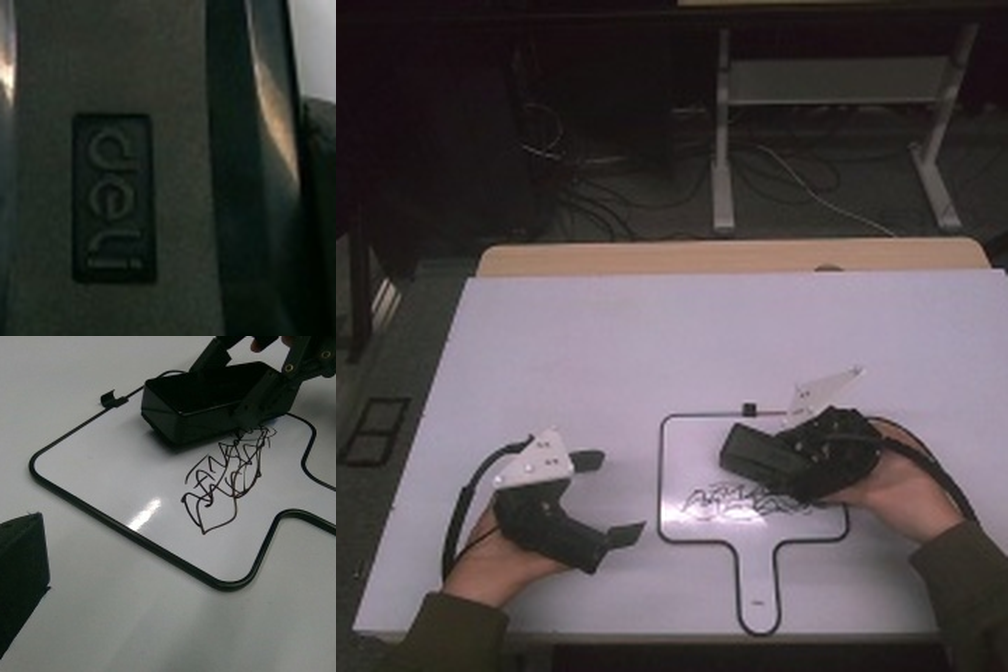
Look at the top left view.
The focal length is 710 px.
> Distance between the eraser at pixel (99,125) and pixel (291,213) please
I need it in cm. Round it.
roughly 2 centimeters
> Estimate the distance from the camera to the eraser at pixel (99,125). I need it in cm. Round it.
roughly 8 centimeters
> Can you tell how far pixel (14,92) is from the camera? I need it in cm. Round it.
roughly 8 centimeters
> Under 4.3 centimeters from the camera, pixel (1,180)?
no
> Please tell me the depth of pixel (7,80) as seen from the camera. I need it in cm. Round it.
roughly 8 centimeters
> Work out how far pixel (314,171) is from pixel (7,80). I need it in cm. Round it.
roughly 4 centimeters
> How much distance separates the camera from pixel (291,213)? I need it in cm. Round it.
roughly 8 centimeters
